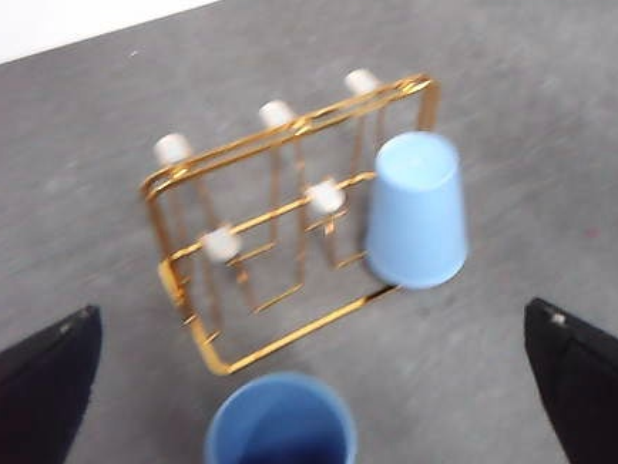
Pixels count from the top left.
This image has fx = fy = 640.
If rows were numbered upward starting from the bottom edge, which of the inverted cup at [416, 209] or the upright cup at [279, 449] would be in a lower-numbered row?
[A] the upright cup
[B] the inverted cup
[A] the upright cup

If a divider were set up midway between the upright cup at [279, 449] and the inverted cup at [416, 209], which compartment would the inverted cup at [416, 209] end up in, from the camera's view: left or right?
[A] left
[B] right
[B] right

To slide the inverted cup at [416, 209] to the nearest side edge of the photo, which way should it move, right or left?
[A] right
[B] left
[A] right

